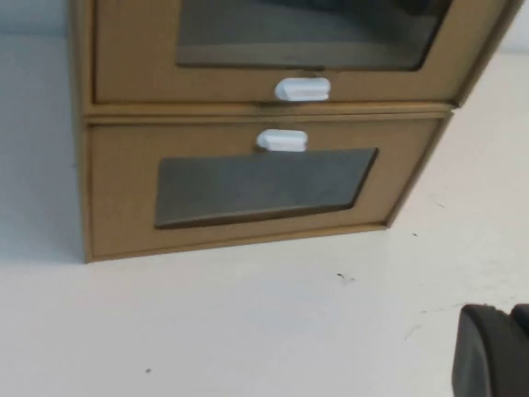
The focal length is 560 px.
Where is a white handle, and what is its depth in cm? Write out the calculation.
Pixel: (291, 89)
Opposite edges: (275, 90), (329, 89)
Size in pixels = √((329 - 275)² + (90 - 89)²) = 54 px
Physical size ≈ 3.3 cm
Depth = focal length · physical size / size in pixels = 560 · 3.3 / 54 = 34.2 cm
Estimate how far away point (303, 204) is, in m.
0.42
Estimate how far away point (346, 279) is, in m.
0.43
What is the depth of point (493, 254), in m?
0.47
